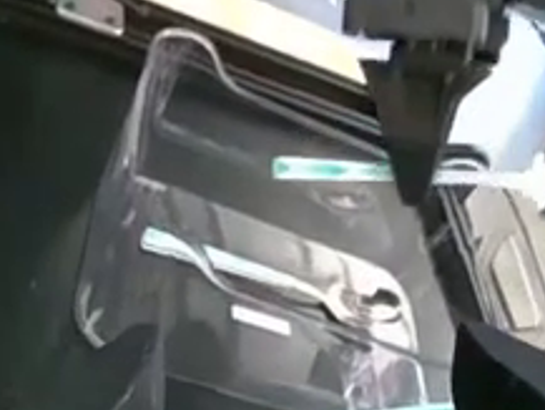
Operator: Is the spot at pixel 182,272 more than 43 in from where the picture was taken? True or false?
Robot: false
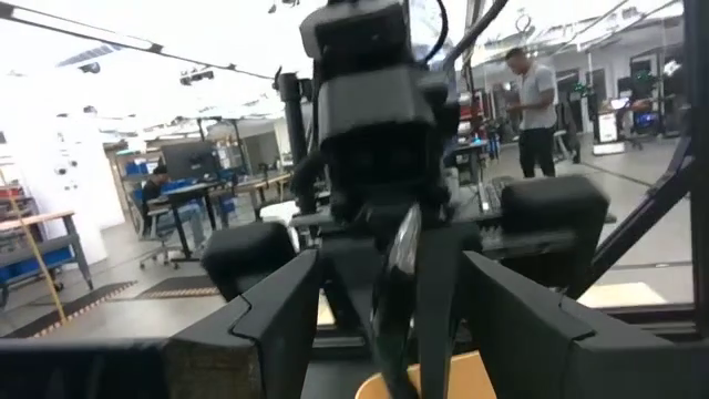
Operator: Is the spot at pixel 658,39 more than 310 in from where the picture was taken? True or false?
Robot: false
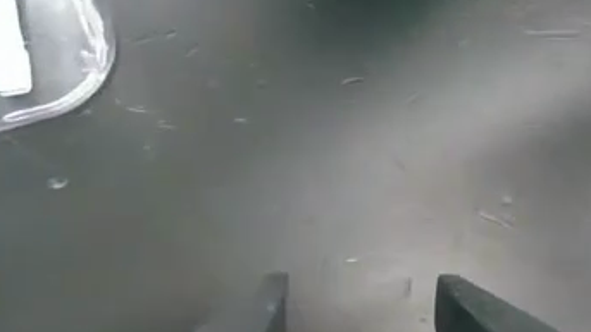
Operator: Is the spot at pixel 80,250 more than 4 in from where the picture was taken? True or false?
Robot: true
